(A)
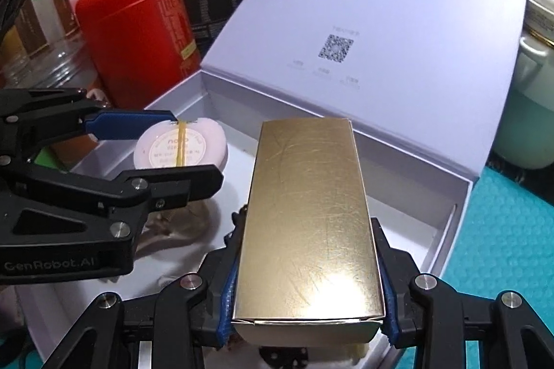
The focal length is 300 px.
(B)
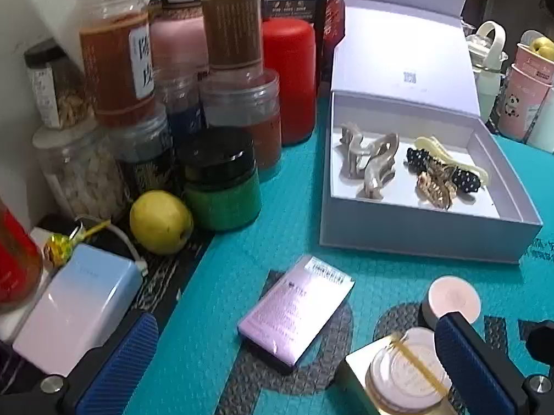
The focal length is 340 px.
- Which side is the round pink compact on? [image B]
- right
